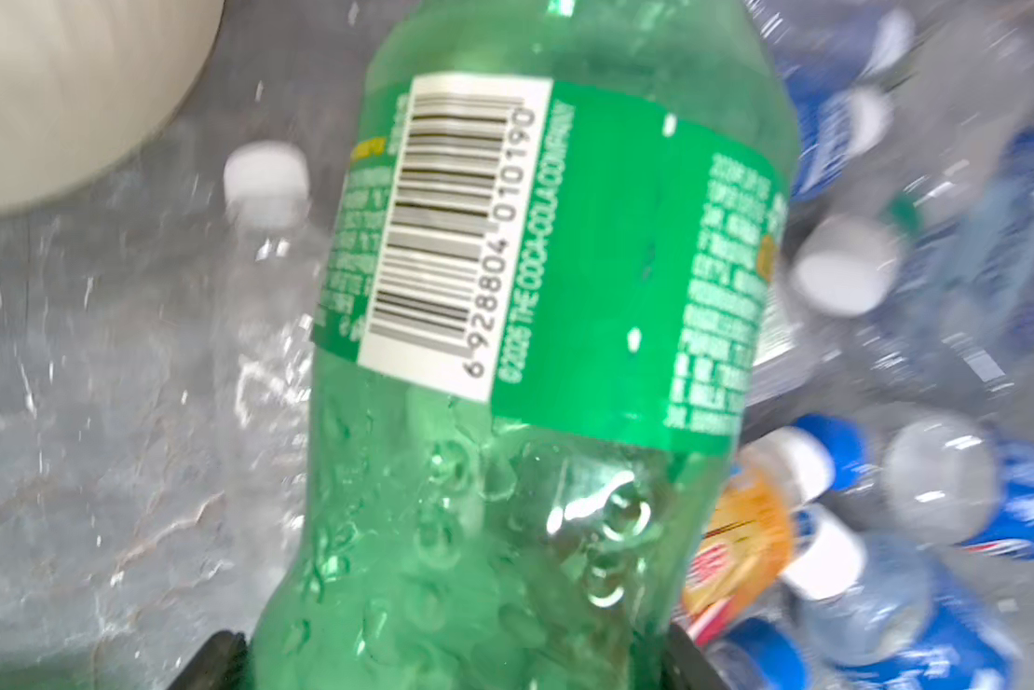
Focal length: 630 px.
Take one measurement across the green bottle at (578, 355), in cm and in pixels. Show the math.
True span ≈ 5.1 cm
Edge pixels: (321, 306), (746, 388)
Span in the image = √((746 − 321)² + (388 − 306)²) = 433 px
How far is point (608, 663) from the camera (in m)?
0.068
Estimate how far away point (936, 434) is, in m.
0.282
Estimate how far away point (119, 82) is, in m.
0.211
